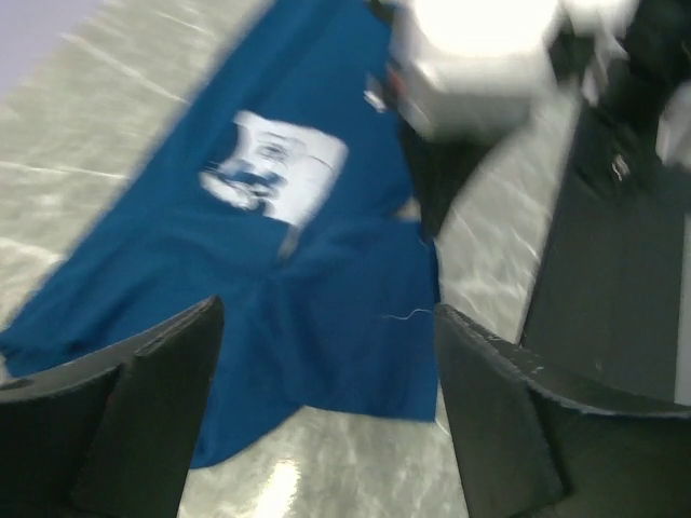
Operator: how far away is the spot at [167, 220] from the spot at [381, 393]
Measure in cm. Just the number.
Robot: 27
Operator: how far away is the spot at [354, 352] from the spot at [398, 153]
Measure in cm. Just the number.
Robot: 22
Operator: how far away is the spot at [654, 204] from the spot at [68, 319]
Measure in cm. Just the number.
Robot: 56
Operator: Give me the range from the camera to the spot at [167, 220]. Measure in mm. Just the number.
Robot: 426
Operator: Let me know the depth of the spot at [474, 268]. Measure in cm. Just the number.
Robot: 39
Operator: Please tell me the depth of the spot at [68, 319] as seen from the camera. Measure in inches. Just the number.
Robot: 15
